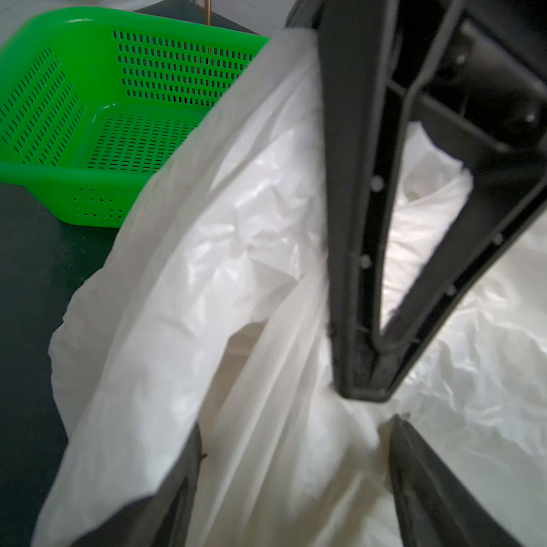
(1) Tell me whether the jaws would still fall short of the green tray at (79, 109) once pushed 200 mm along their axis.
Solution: yes
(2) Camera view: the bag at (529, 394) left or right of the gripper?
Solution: right
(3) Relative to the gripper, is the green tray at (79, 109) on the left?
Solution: yes
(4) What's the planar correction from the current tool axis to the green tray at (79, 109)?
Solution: 246 mm left, 79 mm up
